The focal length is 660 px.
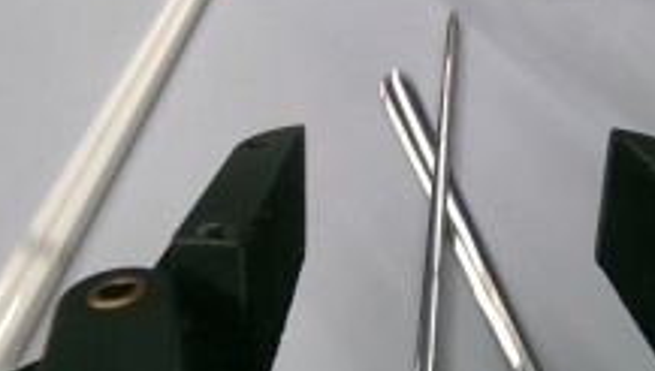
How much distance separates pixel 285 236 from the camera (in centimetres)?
9.2

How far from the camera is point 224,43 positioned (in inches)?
8.82

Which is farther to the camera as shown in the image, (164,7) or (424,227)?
(164,7)

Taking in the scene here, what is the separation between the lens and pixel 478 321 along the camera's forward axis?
16.4cm

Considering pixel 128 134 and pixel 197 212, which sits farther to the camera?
pixel 128 134

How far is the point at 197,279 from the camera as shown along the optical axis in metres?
0.074

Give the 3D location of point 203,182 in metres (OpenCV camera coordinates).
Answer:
(-0.036, -0.001, 0.200)

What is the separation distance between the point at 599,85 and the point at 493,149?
0.038 m

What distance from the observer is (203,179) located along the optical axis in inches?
7.90

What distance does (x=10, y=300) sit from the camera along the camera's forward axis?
7.66 inches

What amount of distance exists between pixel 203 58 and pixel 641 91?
140 mm

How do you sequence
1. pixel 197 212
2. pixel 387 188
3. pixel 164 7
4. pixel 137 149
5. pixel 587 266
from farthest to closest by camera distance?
pixel 164 7 > pixel 137 149 > pixel 387 188 > pixel 587 266 > pixel 197 212

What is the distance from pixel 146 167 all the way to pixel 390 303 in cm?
8.8

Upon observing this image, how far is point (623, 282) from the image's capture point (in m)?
0.095

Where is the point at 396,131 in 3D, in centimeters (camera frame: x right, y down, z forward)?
(2.1, -1.6, 19.4)

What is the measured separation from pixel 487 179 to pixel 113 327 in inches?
5.26

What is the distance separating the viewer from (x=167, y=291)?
7.0 centimetres

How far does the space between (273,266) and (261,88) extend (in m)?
0.133

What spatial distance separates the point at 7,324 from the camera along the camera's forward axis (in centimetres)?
19.2

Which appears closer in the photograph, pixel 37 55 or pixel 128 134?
pixel 128 134

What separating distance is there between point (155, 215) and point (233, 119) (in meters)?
0.037

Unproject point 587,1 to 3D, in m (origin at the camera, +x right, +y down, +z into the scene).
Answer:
(0.084, -0.060, 0.202)

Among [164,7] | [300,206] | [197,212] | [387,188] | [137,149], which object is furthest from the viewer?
[164,7]
